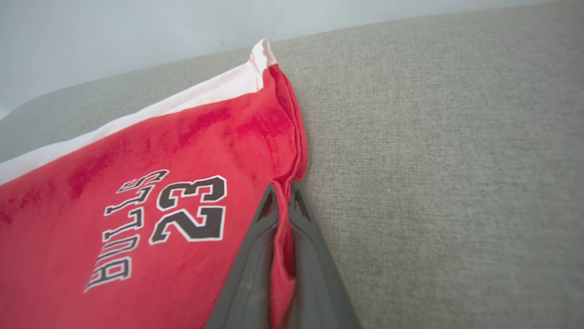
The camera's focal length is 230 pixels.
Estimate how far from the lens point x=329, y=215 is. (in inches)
4.6
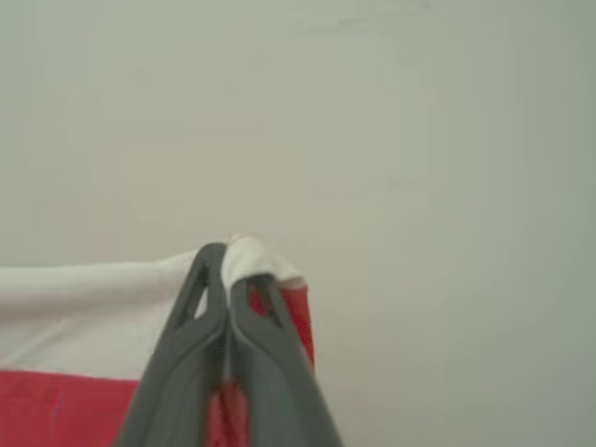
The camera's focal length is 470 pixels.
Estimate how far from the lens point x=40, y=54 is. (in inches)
12.6
